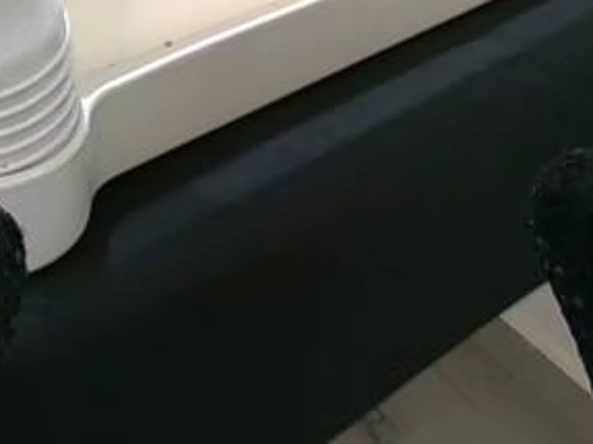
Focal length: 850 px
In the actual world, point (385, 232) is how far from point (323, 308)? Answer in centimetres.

3.3

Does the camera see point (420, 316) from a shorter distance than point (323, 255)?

no

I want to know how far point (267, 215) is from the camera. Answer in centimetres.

25.7

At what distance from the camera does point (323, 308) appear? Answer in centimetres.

27.9

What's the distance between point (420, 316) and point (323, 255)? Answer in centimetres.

6.2

